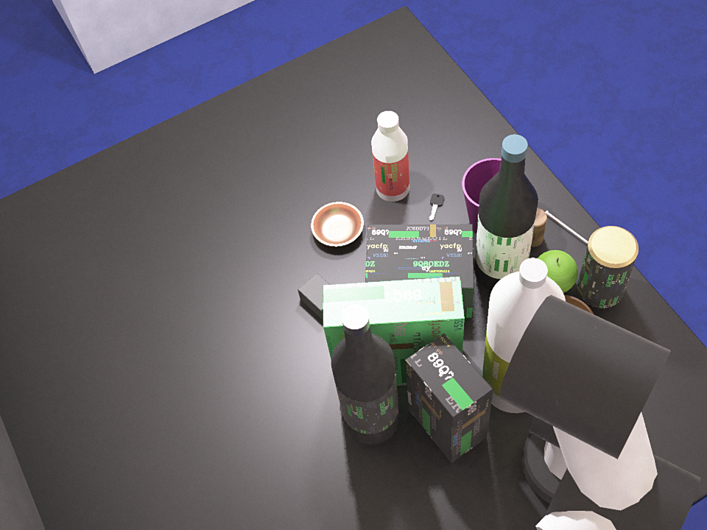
**Question:** What's the straight distance from the bottle located at (390,158) over to the surface at (491,269)? Roughly is fine. Reply in plain English.
**Answer:** roughly 22 centimetres

**Question:** Please report the distance between the lens and the box located at (448,397). Roughly is fine. Reply in plain English.
**Answer:** Somewhere near 111 centimetres.

**Question:** Please report the distance between the lens and the surface at (491,269). Roughly is fine. Reply in plain English.
**Answer:** Close to 131 centimetres.

